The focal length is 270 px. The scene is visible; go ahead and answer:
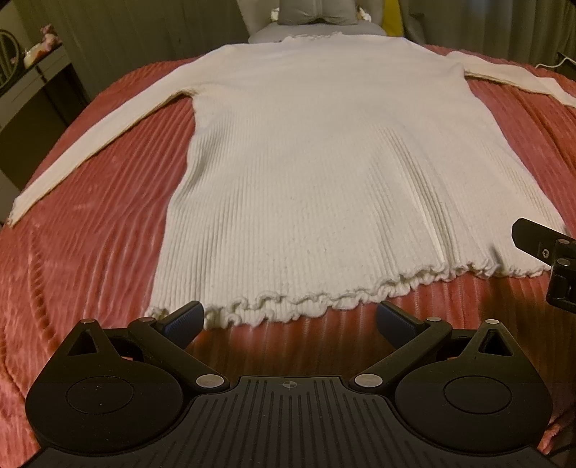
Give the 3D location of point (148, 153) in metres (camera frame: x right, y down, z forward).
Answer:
(-0.161, -0.096, 0.269)

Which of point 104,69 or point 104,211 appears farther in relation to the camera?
point 104,69

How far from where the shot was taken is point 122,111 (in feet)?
1.129

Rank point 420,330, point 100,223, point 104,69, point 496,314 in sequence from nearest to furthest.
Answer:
point 420,330, point 496,314, point 100,223, point 104,69

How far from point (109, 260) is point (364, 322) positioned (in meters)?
0.205

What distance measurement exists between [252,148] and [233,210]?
0.074m

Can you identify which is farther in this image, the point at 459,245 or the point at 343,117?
the point at 343,117

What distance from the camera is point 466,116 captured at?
234mm

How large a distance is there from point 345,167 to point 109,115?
41.0 centimetres

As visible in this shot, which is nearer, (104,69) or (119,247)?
(119,247)

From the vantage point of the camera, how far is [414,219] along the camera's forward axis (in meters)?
0.171

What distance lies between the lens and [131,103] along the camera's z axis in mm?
349

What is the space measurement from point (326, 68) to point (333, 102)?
9.8cm

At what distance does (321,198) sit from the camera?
0.627 ft

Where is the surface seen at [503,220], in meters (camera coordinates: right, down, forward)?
(0.170, -0.013, 0.161)

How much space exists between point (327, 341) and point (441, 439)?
0.349ft

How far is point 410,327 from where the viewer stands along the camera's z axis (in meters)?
0.096

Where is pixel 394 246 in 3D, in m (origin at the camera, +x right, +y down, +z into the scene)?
(0.068, 0.006, 0.162)

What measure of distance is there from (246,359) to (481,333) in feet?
0.394

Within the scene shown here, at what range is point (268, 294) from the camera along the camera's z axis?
154 mm

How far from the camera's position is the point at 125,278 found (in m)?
0.181

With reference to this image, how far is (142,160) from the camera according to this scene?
26.4 centimetres

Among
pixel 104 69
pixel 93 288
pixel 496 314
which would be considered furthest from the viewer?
pixel 104 69
